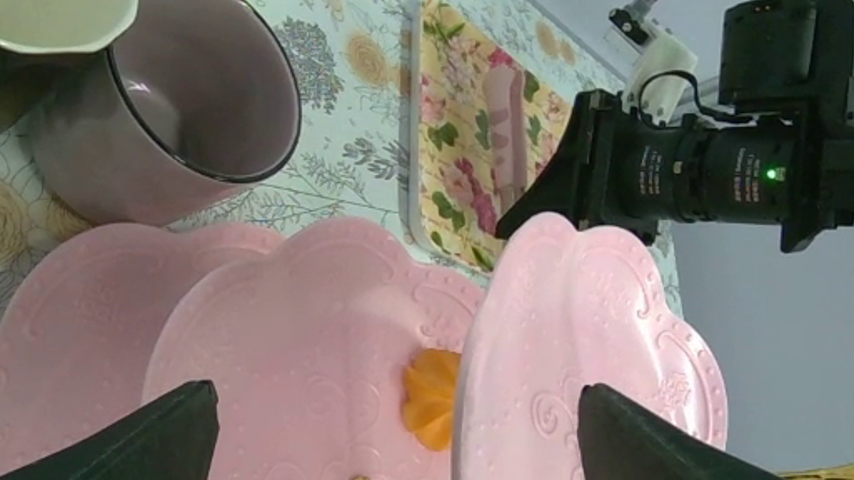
**Question:** If you cropped inward from the left edge of this photo, which would be cut off first, the mauve mug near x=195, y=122 or the flower-shaped orange sweet?
**Answer:** the mauve mug

**Question:** In this photo, which edge of the flower-shaped orange sweet faces toward the mauve mug: left or right?
**Answer:** left

**Question:** Ranked by vertical place in the image, with rank 1 nearest the top edge, which of the mauve mug or the flower-shaped orange sweet has the lower-numbered rank?
**Answer:** the mauve mug

